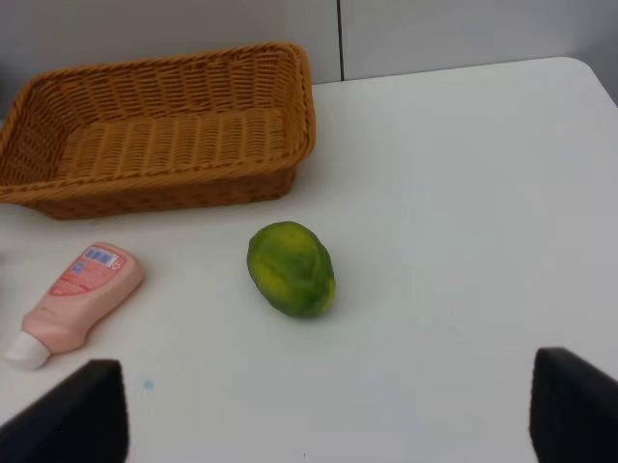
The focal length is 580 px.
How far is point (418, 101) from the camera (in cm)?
62.4
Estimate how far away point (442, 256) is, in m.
0.474
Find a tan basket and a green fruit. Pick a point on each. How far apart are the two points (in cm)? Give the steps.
Tan basket: at (165, 193), depth ≈ 52.1 cm
Green fruit: at (291, 269), depth ≈ 42.3 cm
Gap across the image ≈ 13.1 cm
Depth gap = 52.1 - 42.3 = 9.8 cm
Total distance = sqrt(gap across the image^2 + depth gap^2) = sqrt(13.1^2 + 9.8^2) = 16.4 cm
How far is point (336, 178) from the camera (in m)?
0.555
